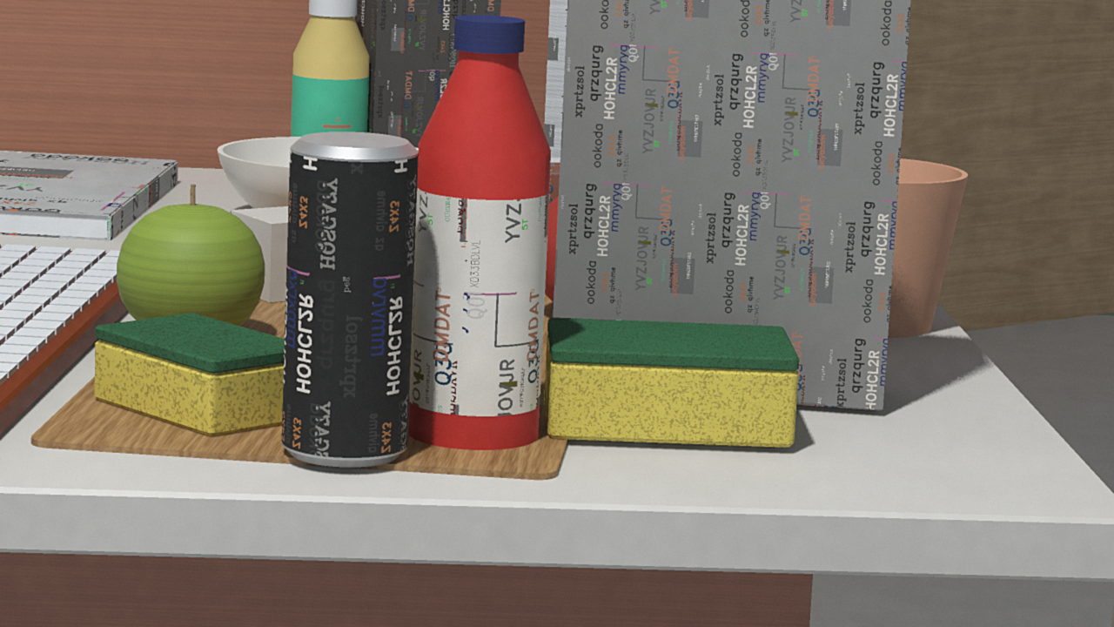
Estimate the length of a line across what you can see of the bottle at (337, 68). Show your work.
True size ≈ 4.7 cm
Opposite edges: (293, 67), (368, 69)
Size in pixels = √((368 - 293)² + (69 - 67)²) = 75 px
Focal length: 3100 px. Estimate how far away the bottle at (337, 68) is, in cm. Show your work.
Depth = focal length · true size / size in pixels = 3100 · 4.7 / 75 = 194.3 cm
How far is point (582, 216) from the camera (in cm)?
143.7
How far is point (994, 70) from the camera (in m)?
6.001
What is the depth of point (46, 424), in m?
1.339
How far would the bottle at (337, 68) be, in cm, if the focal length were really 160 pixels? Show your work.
Depth = focal length · true size / size in pixels = 160 · 4.7 / 75 = 10.0 cm
